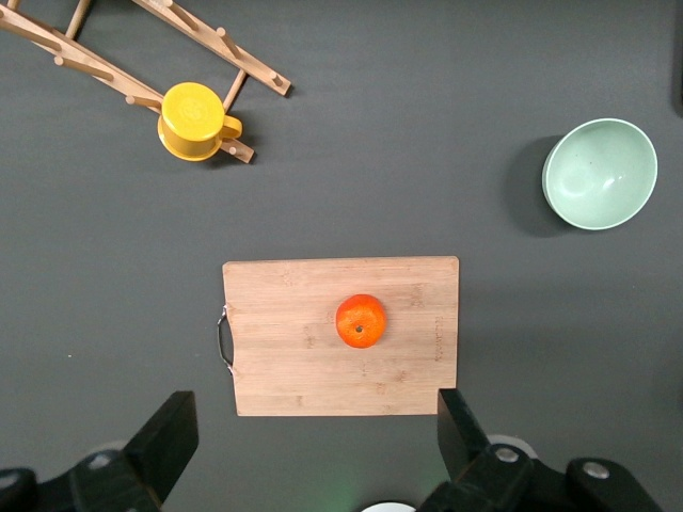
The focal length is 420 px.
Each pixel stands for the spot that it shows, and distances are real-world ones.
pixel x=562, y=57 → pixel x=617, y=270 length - 298 millimetres.
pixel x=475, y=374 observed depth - 612 millimetres.
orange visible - Yes.
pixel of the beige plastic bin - Beige plastic bin not visible.
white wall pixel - No white wall visible.
